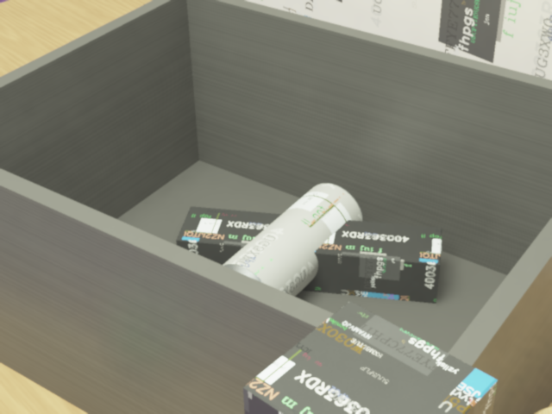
Estimate depth: the can at (296, 239).
0.690m.
What distance is the surface at (432, 271) from the camera at?
0.686m.
Is the surface at (248, 220) more in the foreground than the surface at (132, 3)?
Yes.
The surface at (17, 347) is how far from the camera?
0.636m.
For this image, determine the depth of the surface at (129, 79).
0.757m.
How far away from the viewer does the surface at (342, 136) sit?
0.758m.
